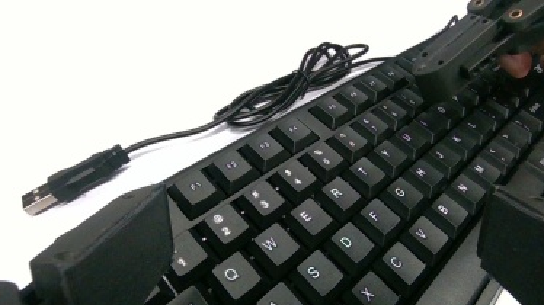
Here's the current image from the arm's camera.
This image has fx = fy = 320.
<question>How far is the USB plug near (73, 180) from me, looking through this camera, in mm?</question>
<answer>141 millimeters</answer>
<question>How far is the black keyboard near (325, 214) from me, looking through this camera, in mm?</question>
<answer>133 millimeters</answer>
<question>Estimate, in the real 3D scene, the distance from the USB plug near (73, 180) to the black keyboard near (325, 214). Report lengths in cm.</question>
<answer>11.4 centimeters</answer>
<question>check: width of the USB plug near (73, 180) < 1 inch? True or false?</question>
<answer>True</answer>
